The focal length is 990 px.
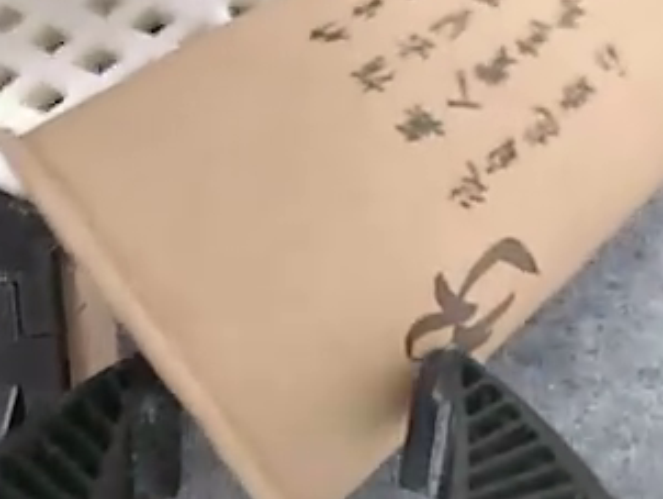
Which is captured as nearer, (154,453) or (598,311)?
(154,453)

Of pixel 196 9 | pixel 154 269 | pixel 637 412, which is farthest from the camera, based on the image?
pixel 637 412

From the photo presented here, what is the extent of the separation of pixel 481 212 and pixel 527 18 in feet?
0.088

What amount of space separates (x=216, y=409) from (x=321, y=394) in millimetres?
15

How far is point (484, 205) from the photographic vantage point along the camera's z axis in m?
0.128

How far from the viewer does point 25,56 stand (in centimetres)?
15.8

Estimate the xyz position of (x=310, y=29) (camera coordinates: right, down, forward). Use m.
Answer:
(-0.003, -0.028, 0.125)

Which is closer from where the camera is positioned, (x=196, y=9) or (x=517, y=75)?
(x=517, y=75)

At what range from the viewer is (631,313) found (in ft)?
0.599

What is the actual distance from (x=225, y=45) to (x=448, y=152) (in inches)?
1.23

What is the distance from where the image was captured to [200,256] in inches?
4.38

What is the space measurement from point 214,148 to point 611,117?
57 millimetres

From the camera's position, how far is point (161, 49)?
16.0cm

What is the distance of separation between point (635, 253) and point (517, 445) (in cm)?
8.0

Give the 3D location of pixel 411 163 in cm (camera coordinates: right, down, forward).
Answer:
(1.0, -1.1, 12.3)

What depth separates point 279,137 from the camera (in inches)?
4.63

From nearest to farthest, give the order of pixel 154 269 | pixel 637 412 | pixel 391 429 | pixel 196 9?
pixel 154 269, pixel 391 429, pixel 196 9, pixel 637 412

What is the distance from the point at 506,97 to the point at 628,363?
73 mm

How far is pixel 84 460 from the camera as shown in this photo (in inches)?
4.24

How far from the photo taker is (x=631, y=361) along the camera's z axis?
182 millimetres

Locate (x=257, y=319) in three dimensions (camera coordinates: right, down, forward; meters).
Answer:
(-0.008, 0.008, 0.114)

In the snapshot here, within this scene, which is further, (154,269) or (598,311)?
(598,311)

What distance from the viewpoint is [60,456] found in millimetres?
105
